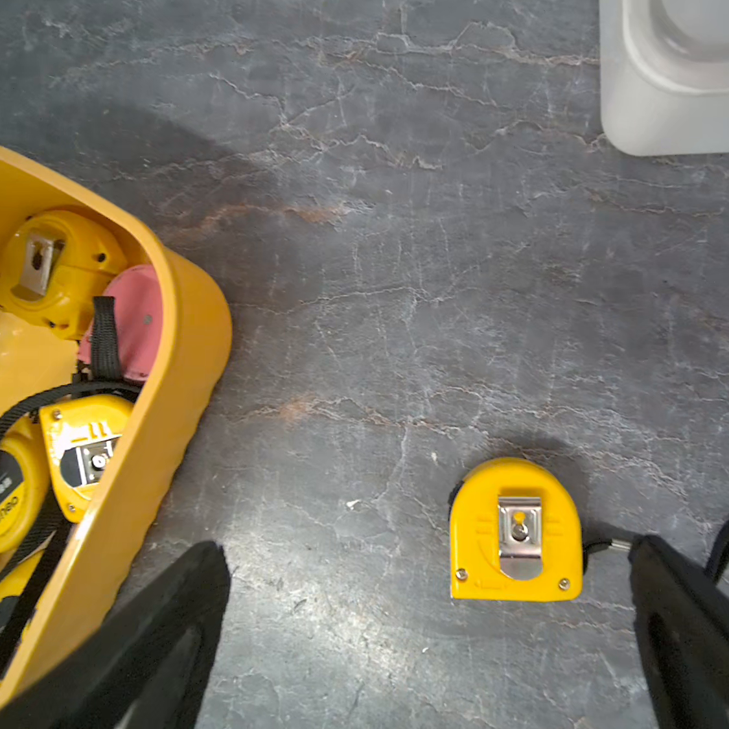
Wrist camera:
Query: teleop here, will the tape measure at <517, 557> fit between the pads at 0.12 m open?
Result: yes
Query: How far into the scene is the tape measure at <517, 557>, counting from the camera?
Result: approx. 0.189 m
